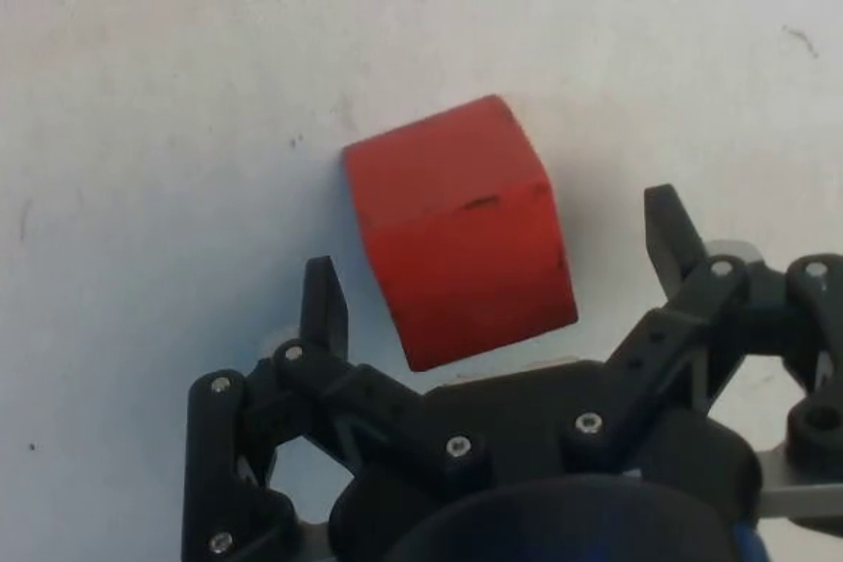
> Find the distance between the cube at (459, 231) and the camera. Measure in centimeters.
21.7 centimeters
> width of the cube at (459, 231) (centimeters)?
4.8 centimeters
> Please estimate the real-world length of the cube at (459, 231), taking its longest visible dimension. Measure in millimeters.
67 millimeters
